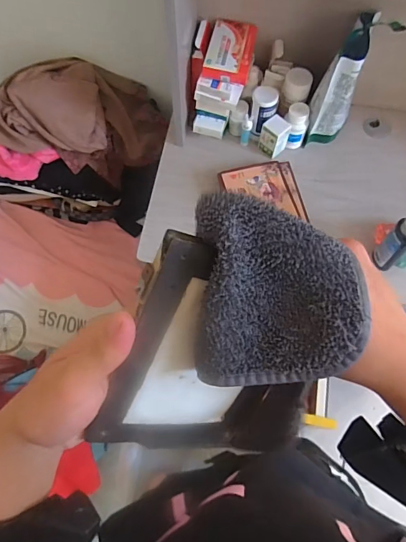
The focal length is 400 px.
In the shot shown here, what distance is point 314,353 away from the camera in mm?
232

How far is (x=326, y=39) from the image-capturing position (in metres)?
0.783

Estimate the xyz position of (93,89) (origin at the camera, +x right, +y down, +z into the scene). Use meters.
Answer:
(-0.234, -0.389, 0.866)

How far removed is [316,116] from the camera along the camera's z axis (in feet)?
2.476

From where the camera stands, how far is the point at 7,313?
95.8cm

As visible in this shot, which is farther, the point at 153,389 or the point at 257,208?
the point at 153,389

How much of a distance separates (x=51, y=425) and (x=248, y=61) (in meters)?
0.683

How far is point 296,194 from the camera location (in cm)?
76.3

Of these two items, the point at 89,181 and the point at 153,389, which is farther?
the point at 89,181

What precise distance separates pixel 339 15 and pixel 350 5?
2.4cm

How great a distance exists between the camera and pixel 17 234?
40.18 inches

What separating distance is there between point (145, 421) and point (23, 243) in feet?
2.799

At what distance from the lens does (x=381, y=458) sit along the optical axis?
0.898 feet

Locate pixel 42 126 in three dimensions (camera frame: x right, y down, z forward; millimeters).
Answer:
(-332, -300, 836)

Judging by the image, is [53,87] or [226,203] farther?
[53,87]

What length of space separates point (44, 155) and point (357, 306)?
0.825 m

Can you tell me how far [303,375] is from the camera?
240 millimetres

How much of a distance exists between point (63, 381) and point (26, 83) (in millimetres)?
791

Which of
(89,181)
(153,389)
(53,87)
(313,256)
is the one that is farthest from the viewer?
(89,181)

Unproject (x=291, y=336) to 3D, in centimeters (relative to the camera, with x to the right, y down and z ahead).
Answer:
(5.2, 3.8, 23.5)

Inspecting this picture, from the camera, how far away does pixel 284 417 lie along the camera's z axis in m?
0.356

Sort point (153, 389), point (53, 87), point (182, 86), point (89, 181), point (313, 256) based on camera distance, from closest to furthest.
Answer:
point (313, 256) → point (153, 389) → point (182, 86) → point (53, 87) → point (89, 181)

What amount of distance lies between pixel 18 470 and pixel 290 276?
21.1 centimetres
